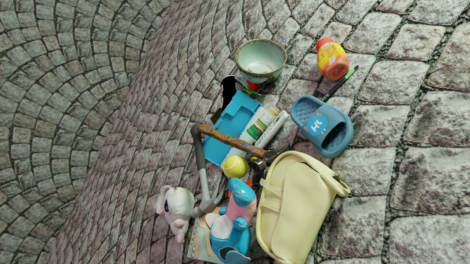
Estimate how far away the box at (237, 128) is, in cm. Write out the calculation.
Opposite edges: (256, 101), (213, 163)
Physical size ≈ 23.5 cm
Size in the image = √((256 - 213)² + (163 - 101)²) = 75 px
Focal length ≈ 340 px
Depth = focal length · physical size / size in the image = 340 · 23.5 / 75 = 106.5 cm
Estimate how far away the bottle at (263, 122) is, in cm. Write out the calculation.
Opposite edges: (277, 108), (250, 135)
Physical size ≈ 11.2 cm
Size in the image = √((277 - 250)² + (135 - 108)²) = 38 px
Depth = focal length · physical size / size in the image = 340 · 11.2 / 38 = 100.2 cm
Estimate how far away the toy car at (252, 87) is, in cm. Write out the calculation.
Opposite edges: (246, 83), (260, 88)
Physical size ≈ 5.1 cm
Size in the image = √((260 - 246)² + (88 - 83)²) = 15 px
Depth = focal length · physical size / size in the image = 340 · 5.1 / 15 = 115.6 cm
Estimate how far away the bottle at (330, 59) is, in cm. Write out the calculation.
Opposite edges: (331, 38), (331, 80)
Physical size ≈ 11.0 cm
Size in the image = 80 - 38 = 42 px
Depth = focal length · physical size / size in the image = 340 · 11.0 / 42 = 89.0 cm
